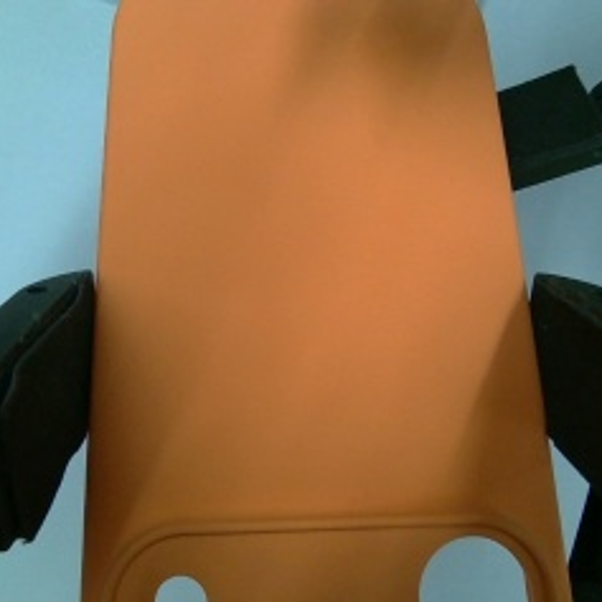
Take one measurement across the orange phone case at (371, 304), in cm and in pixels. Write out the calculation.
True size ≈ 6.7 cm
Opposite edges: (100, 304), (527, 304)
Size in pixels = 527 - 100 = 427 px
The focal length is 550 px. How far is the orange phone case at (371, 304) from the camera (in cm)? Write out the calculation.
Distance = focal length × true size / size in pixels = 550 × 6.7 / 427 = 8.6 cm
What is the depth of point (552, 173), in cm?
12.7
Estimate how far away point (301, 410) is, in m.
0.082
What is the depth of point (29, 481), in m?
0.067
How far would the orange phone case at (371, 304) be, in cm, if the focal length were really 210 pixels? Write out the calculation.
Distance = focal length × true size / size in pixels = 210 × 6.7 / 427 = 3.3 cm
